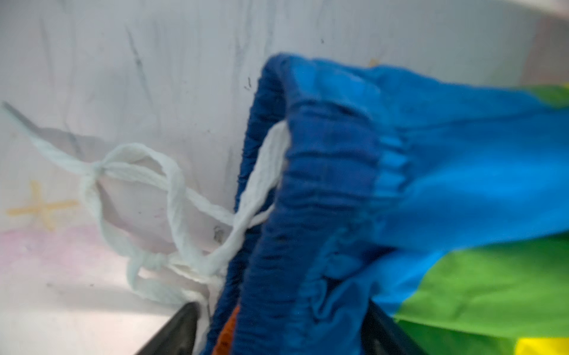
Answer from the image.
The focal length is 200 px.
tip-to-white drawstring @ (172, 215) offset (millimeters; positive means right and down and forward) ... (-42, -44, 7)
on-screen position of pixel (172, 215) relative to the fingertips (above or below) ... above
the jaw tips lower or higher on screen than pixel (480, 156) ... lower
